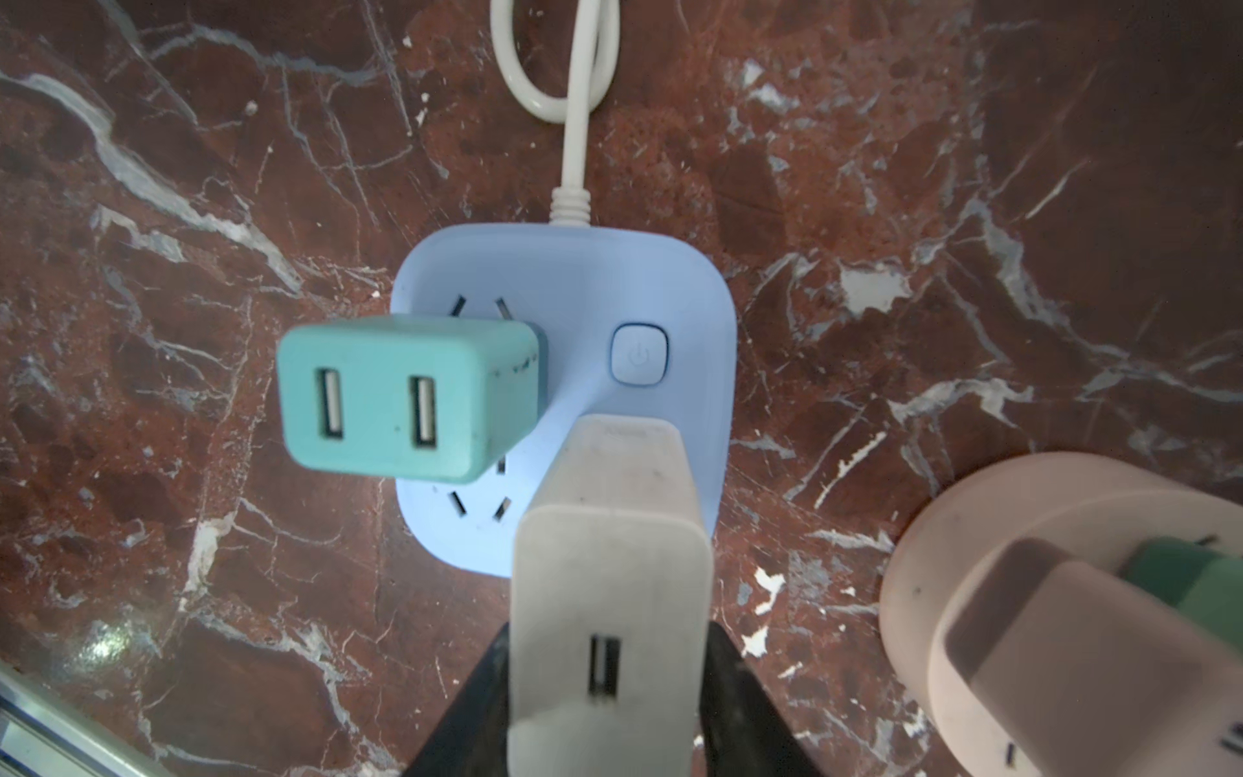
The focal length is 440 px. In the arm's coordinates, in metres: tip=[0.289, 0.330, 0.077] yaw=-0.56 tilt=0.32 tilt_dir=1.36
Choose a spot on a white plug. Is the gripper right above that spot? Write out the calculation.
White plug: at (610, 594)
Where the gripper would land: (600, 642)
Gap right in the picture ≈ 0.005 m
Gap up in the picture ≈ 0.024 m
Picture right, in the arm's axes = (cos(yaw), sin(yaw)) = (cos(-0.56), sin(-0.56)) = (0.847, -0.531)
Picture up, in the arm's axes = (-sin(yaw), cos(yaw)) = (0.531, 0.847)
Move = gap right · picture right + gap up · picture up = 0.005 · (0.847, -0.531) + 0.024 · (0.531, 0.847) = (0.017, 0.018) m
Target = tip + move = (0.289, 0.330) + (0.017, 0.018) = (0.306, 0.348) m
Length of the move = √(0.017² + 0.018²) = 0.025 m
Lined up (within 0.02 m)? 0.025 ≥ 0.02, so no
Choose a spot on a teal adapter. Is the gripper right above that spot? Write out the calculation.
Teal adapter: at (412, 397)
Where the gripper would land: (600, 642)
Gap right in the picture ≈ -0.032 m
Gap up in the picture ≈ 0.052 m
Picture right, in the arm's axes = (cos(yaw), sin(yaw)) = (cos(-0.56), sin(-0.56)) = (0.847, -0.531)
Picture up, in the arm's axes = (-sin(yaw), cos(yaw)) = (0.531, 0.847)
Move = gap right · picture right + gap up · picture up = -0.032 · (0.847, -0.531) + 0.052 · (0.531, 0.847) = (0.001, 0.061) m
Target = tip + move = (0.289, 0.330) + (0.001, 0.061) = (0.290, 0.391) m
Length of the move = √(0.001² + 0.061²) = 0.061 m
Lined up (within 0.02 m)? 0.061 ≥ 0.02, so no
